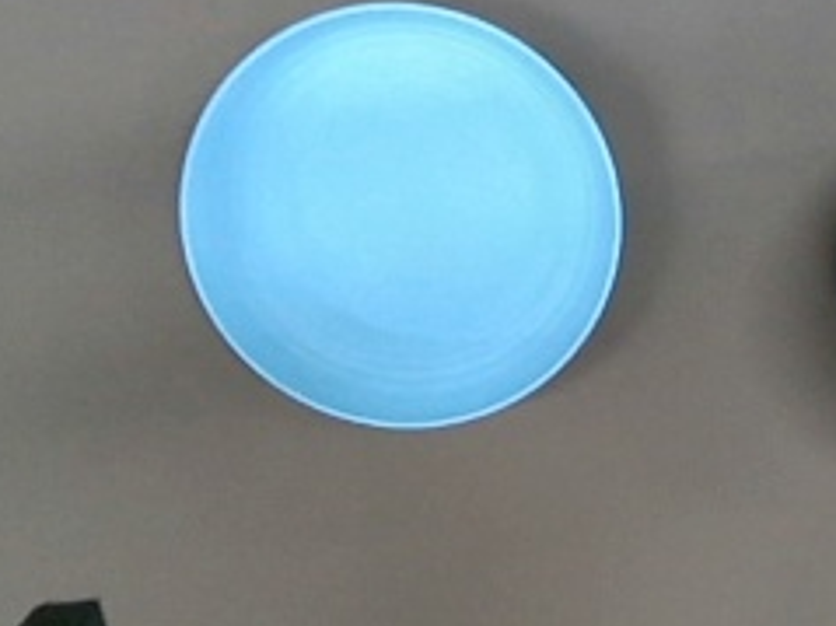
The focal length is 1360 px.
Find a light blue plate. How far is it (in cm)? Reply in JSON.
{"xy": [400, 194], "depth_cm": 62.6}
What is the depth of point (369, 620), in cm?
66.5
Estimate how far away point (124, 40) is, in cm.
61.8
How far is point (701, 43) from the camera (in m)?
0.610
